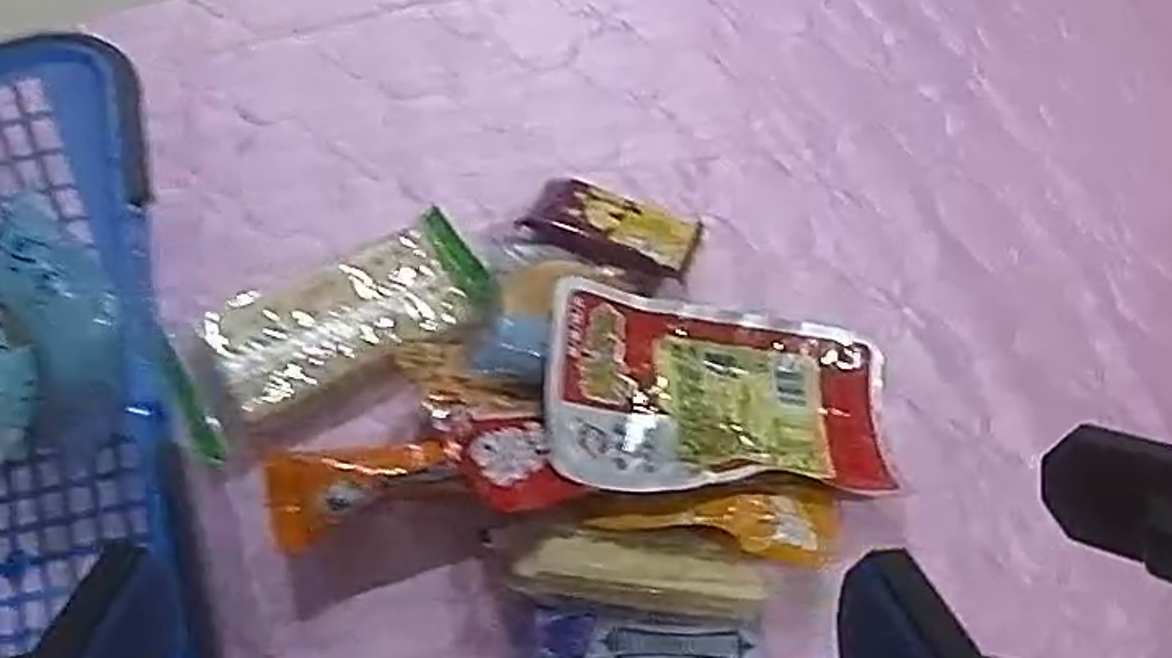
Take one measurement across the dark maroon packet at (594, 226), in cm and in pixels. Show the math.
Physical span ~ 7.2 cm
Endpoints: (529, 204), (692, 261)
Apparent span = sqrt((692 - 529)**2 + (261 - 204)**2) = 173 px
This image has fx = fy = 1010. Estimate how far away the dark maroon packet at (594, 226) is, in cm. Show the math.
Depth = focal length * physical span / apparent span = 1010 * 7.2 / 173 = 42.0 cm
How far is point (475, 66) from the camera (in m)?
0.496
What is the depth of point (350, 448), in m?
0.330
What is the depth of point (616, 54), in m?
0.505
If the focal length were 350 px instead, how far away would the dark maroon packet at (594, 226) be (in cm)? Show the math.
Depth = focal length * physical span / apparent span = 350 * 7.2 / 173 = 14.6 cm
